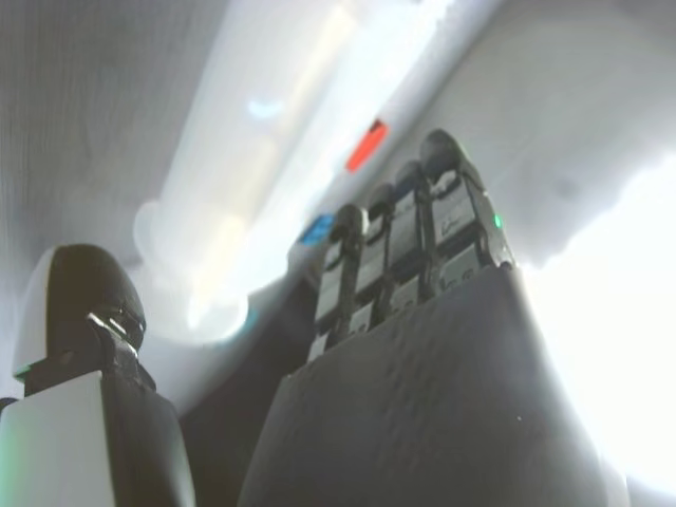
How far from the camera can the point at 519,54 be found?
0.432 metres

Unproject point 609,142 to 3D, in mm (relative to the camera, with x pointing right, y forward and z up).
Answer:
(318, 441, 164)

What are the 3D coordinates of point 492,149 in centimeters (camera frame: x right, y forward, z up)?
(18.0, 47.7, 16.5)

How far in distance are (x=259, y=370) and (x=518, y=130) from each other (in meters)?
0.611

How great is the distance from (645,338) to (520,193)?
0.964 feet

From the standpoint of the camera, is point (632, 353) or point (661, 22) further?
point (632, 353)

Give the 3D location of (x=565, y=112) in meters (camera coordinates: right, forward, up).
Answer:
(0.261, 0.443, 0.202)

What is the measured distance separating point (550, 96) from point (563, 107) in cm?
2.1

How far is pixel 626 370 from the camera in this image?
0.544 metres

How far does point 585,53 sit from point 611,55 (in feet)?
0.094

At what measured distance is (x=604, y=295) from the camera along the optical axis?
0.508 meters

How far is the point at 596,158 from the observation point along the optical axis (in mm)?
452

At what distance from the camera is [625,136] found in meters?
0.434

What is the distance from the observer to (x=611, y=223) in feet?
1.548

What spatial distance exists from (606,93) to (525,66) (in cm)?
10.5

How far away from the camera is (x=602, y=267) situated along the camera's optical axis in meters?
0.495

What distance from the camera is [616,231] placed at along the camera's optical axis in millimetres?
474

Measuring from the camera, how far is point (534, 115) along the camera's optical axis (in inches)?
17.81

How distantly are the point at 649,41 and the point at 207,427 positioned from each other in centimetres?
91.1
